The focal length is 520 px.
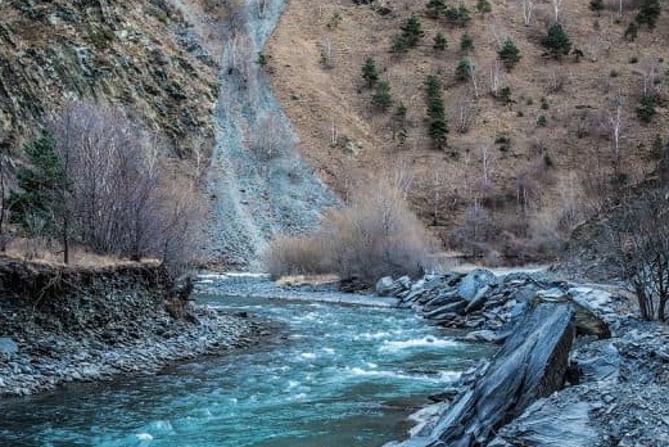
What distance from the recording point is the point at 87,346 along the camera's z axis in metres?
15.1

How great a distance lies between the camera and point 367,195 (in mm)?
42158

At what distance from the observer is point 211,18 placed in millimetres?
78190

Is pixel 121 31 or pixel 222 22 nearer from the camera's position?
pixel 121 31

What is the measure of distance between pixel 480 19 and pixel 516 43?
25.1 feet

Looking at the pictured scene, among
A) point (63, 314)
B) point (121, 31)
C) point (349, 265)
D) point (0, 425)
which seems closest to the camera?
point (0, 425)

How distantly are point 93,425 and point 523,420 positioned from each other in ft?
27.4

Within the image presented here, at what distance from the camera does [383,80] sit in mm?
75734

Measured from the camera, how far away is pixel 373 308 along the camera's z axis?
3067 centimetres

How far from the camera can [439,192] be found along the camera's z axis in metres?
62.2

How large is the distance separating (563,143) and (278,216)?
3501 centimetres

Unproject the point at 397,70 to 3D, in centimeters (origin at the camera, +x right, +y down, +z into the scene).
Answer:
(884, -2165, 7723)

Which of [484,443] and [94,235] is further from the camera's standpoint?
[94,235]

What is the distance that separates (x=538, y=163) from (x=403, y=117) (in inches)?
712

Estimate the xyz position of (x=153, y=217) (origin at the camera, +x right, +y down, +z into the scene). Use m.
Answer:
(-7.86, -0.21, 22.44)

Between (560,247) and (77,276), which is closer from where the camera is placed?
(77,276)

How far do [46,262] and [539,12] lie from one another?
85.9 m

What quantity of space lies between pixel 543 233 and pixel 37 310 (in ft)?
147

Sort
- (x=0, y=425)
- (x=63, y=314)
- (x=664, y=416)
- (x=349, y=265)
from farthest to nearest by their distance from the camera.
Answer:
(x=349, y=265) → (x=63, y=314) → (x=0, y=425) → (x=664, y=416)

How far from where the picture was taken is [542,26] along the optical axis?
81.8 meters

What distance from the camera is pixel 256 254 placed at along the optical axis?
53.7m

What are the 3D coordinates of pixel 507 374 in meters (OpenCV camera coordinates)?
(2.82, 2.48, 8.52)

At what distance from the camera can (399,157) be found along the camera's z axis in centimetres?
6700
